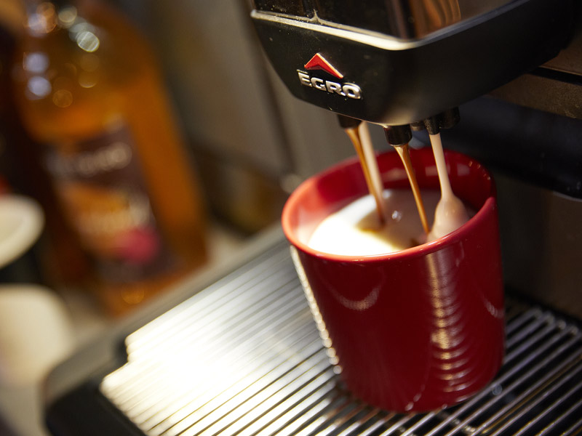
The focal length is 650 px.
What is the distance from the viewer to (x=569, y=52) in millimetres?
269

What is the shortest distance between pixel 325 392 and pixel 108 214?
37 cm

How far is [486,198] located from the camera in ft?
0.97

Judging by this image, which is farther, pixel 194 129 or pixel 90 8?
pixel 194 129

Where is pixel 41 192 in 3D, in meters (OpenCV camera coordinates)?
(-0.29, -0.03, 0.75)

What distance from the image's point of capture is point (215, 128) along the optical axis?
728mm

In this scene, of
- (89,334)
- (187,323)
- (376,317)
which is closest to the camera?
(376,317)

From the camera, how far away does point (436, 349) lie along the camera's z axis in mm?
294

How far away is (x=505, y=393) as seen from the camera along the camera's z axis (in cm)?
31

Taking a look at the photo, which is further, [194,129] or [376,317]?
[194,129]

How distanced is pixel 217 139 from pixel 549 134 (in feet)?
1.54

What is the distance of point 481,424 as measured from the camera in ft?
0.98

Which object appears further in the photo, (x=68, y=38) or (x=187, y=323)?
(x=68, y=38)

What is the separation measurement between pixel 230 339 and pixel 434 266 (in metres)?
0.17

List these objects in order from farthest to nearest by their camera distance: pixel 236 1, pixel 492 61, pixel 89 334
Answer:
pixel 89 334
pixel 236 1
pixel 492 61

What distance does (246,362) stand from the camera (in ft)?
1.23

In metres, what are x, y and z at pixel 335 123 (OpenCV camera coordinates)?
(0.04, -0.08, 0.53)

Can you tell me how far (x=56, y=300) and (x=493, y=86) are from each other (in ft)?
1.70

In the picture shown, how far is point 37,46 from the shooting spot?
0.63m

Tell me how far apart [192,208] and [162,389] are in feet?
1.28

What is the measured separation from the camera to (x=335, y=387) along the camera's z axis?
1.12ft

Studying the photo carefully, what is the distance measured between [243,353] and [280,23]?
20 cm

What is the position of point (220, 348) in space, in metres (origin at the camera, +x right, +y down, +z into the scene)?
(-0.04, 0.08, 0.39)
